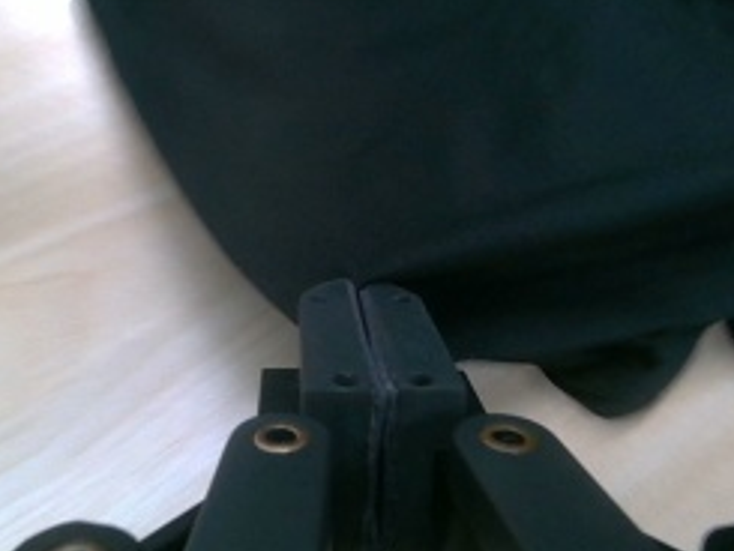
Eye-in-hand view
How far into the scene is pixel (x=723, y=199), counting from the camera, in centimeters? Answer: 17.2 centimeters.
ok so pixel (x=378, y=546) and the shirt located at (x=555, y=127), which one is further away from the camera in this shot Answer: the shirt located at (x=555, y=127)
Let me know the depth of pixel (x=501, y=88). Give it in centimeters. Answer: 18.9 centimeters from the camera.
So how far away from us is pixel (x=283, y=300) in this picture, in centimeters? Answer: Estimated at 15.0 centimeters.
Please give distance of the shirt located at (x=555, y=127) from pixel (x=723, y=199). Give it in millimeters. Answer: About 44 millimeters, straight-line.
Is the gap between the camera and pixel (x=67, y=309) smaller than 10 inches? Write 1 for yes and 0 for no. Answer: 1
